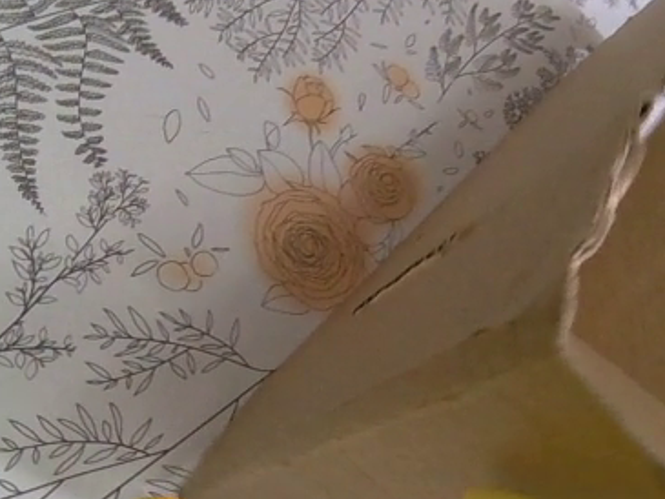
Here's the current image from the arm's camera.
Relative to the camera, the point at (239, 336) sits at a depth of 8 in.
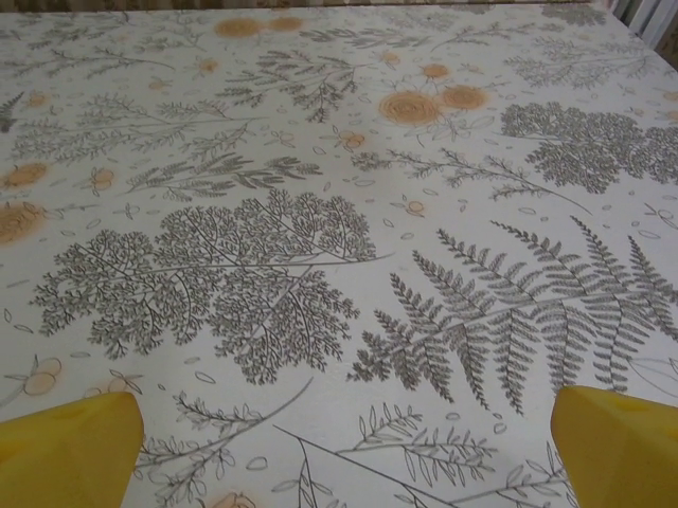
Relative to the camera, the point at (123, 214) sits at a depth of 8 in.
